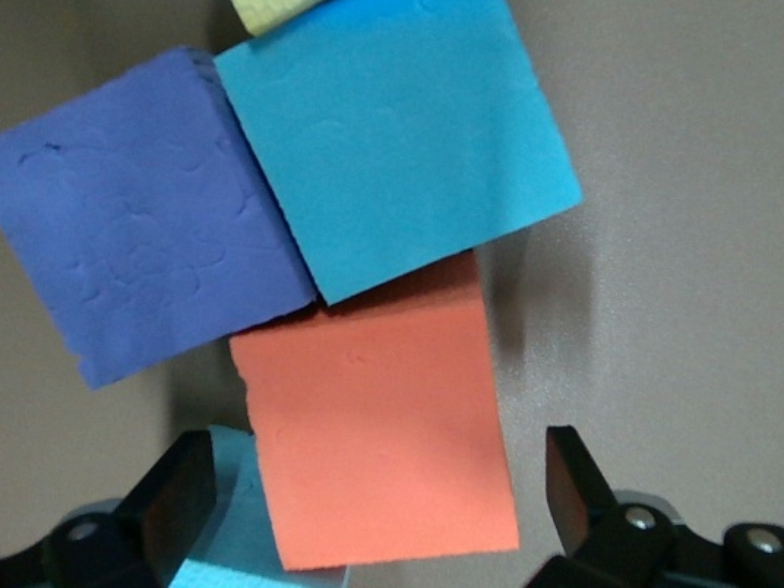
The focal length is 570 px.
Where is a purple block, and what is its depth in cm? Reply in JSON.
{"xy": [130, 201], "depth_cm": 12.4}
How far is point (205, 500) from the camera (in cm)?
14.5
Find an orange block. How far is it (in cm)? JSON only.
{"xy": [372, 394], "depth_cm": 12.7}
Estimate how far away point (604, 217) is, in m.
0.177
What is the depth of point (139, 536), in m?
0.113
